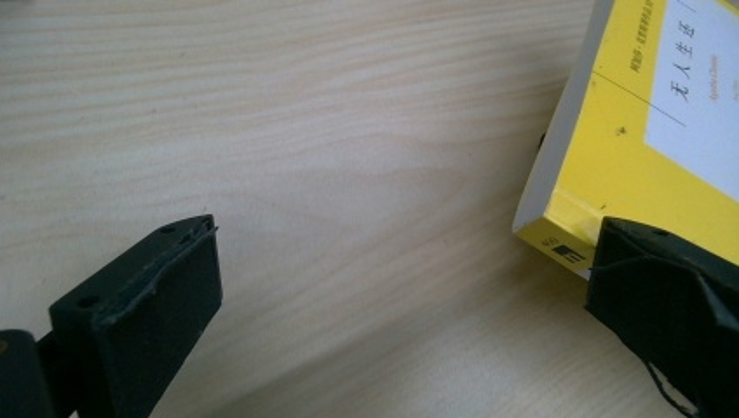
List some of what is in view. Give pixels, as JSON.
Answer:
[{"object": "yellow book", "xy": [650, 131]}]

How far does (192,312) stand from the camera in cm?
7.8

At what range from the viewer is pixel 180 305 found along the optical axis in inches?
2.89

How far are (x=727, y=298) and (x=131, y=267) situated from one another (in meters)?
0.099

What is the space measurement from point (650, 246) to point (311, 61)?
13.2 cm

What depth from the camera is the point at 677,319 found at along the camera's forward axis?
67mm

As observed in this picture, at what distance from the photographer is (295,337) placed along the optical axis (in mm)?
111

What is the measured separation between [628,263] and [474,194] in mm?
79

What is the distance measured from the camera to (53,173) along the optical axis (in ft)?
0.359

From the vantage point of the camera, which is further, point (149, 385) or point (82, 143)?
point (82, 143)

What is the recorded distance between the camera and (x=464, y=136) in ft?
0.535

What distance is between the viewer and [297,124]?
0.461 feet

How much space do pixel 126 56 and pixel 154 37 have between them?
13 millimetres

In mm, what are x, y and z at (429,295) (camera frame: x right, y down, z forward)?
(21, 29, 129)

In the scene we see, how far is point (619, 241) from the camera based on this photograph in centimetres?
7.9

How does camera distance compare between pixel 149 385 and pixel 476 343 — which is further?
pixel 476 343

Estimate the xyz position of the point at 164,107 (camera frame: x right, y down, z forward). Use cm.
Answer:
(-6.9, -3.5, 12.8)

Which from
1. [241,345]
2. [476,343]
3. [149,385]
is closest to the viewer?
[149,385]
